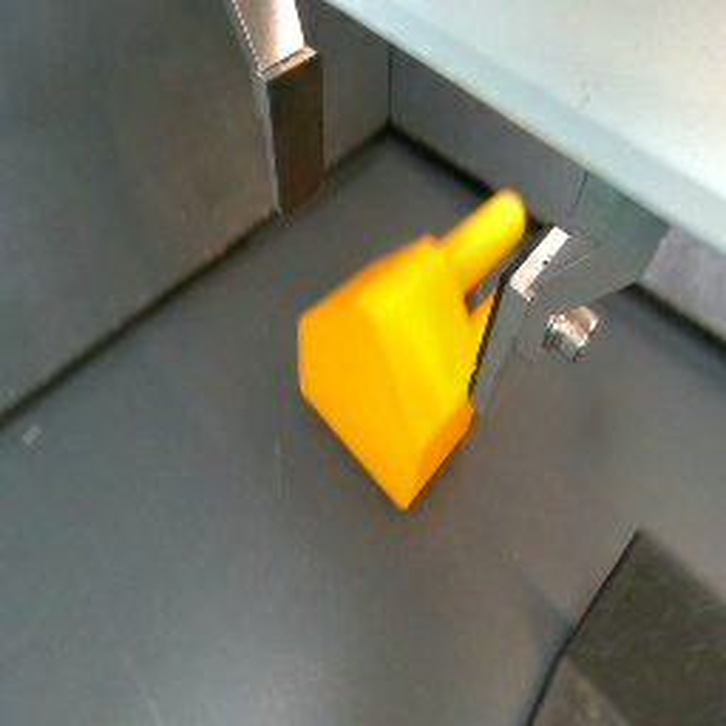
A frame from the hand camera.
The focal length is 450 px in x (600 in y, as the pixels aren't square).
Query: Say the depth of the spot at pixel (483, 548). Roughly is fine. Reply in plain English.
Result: Maybe 170 millimetres.
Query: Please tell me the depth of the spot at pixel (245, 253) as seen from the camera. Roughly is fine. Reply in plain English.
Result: Roughly 246 millimetres.
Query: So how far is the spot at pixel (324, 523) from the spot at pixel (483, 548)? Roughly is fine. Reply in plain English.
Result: It comes to 62 millimetres.
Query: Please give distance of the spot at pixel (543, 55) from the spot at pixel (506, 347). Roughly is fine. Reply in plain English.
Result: The distance is about 58 millimetres.
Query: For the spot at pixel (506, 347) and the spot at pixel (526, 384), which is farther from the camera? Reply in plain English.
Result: That's the spot at pixel (526, 384).
